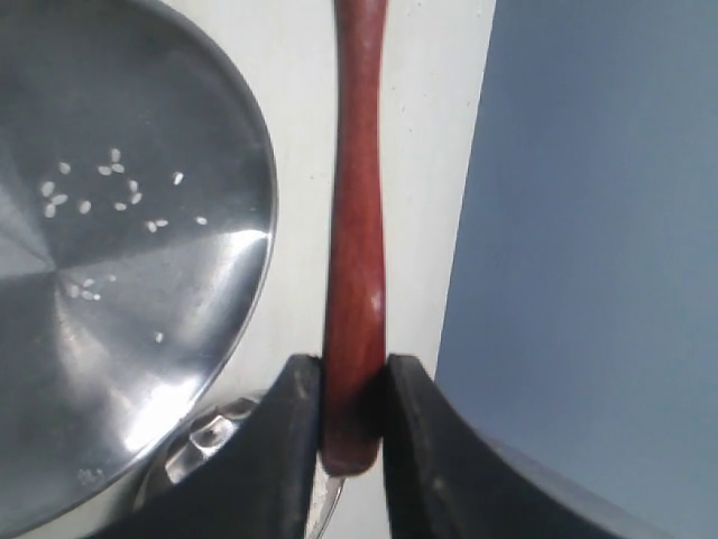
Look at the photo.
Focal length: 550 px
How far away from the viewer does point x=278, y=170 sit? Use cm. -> 29.4 cm
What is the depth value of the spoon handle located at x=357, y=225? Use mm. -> 107 mm
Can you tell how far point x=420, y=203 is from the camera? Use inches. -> 18.7 in
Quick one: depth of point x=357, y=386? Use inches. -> 4.1 in
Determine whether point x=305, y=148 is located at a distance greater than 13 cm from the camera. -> Yes
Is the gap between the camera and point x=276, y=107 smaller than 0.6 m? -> Yes
